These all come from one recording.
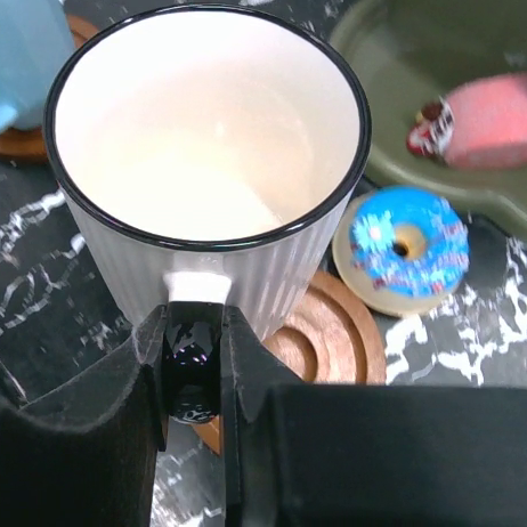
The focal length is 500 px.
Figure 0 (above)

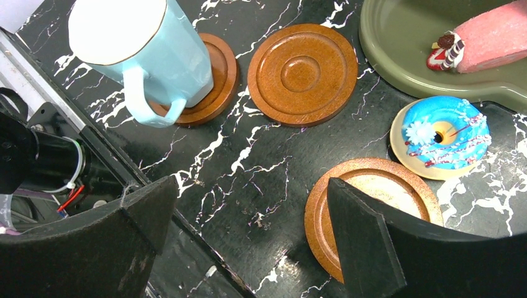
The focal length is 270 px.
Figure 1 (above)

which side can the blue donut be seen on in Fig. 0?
right

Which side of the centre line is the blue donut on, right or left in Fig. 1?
right

